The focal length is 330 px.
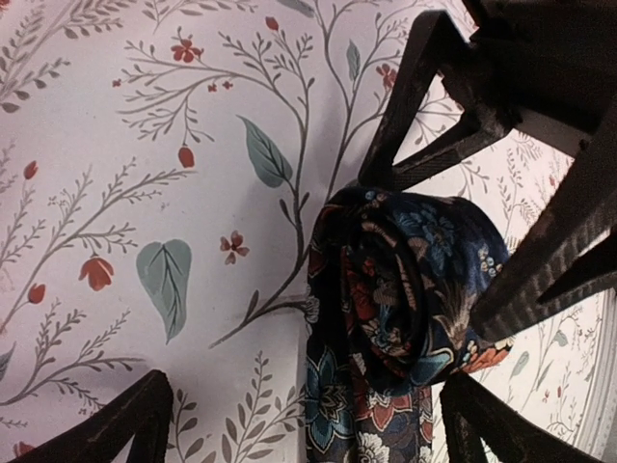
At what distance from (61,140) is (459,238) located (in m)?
0.140

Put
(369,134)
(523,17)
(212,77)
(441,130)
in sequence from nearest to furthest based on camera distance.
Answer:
(523,17) → (212,77) → (369,134) → (441,130)

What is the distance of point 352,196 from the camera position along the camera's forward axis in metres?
0.109

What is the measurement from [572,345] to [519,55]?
0.787 feet

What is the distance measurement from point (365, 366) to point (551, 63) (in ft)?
0.399

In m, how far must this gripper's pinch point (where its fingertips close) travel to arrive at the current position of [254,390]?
0.024

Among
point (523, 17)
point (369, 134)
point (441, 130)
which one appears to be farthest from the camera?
point (441, 130)

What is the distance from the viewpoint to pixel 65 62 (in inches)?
3.94

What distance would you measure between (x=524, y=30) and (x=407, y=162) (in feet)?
0.228

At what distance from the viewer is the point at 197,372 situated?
10.1cm

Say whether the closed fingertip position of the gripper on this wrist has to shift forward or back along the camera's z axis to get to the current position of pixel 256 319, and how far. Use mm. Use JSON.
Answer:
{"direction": "forward", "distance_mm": 19}

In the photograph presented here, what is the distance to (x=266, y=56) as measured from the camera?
0.137 m

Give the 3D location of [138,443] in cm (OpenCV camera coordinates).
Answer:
(-5.1, 6.6, 7.6)

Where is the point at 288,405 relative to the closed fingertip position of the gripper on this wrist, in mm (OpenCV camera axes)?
(-7, 15, 17)

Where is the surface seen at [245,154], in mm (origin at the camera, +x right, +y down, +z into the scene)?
(-23, -28, 123)

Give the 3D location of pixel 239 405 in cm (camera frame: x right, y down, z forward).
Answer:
(-2.3, 6.3, 10.4)

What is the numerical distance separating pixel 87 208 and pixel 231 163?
0.185ft

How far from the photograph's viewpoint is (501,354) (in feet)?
0.300

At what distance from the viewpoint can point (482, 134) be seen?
126 mm

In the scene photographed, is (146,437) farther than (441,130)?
No

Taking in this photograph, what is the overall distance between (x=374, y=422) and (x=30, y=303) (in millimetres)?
130

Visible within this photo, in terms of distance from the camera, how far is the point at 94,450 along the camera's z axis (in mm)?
51

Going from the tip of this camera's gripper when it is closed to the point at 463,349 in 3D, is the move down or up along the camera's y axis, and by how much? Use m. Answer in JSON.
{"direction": "up", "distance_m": 0.018}

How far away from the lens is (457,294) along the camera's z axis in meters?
0.081

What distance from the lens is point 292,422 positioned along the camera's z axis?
10.9cm

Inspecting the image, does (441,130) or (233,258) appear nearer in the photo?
(233,258)

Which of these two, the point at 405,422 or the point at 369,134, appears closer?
the point at 405,422
